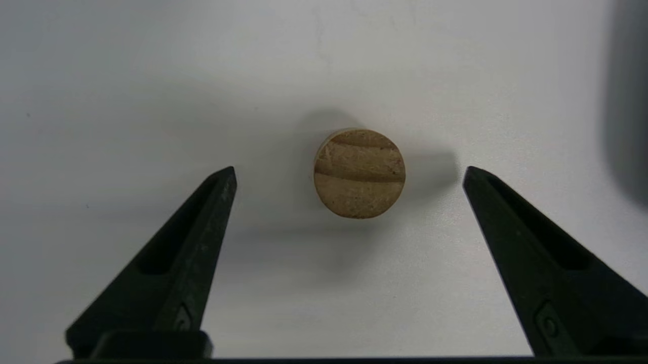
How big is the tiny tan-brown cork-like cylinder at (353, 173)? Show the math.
Physical size ≈ 3.2 cm
Edge pixels: (314, 173), (405, 173)
Size in the image = 405 - 314 = 91 px
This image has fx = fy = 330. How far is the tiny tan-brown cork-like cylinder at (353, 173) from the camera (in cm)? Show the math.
Depth = focal length · physical size / size in the image = 330 · 3.2 / 91 = 11.6 cm
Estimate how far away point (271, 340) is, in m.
0.152
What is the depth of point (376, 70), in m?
0.131
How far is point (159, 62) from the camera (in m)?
0.128
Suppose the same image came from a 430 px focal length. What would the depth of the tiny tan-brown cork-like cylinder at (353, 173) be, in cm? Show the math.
Depth = focal length · physical size / size in the image = 430 · 3.2 / 91 = 15.1 cm
